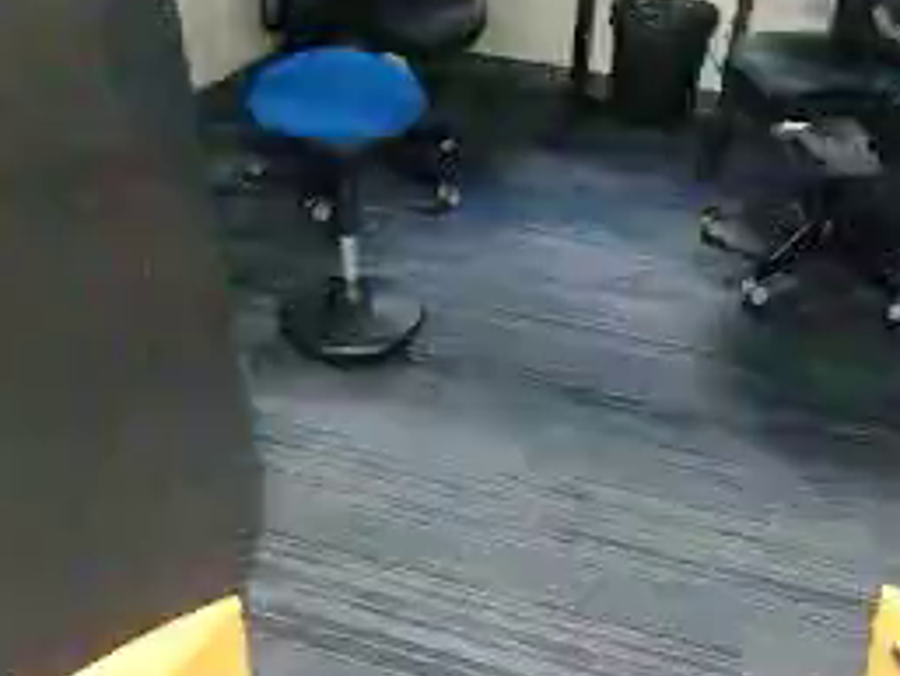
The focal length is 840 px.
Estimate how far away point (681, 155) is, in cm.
283.4
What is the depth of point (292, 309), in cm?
183.3
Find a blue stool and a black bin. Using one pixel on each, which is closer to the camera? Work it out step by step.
Blue stool: pixel (327, 99), depth ≈ 149.3 cm
Black bin: pixel (663, 36), depth ≈ 285.9 cm
Compare the depths: 149.3 < 285.9
Closer: blue stool
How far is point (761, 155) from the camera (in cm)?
287.6
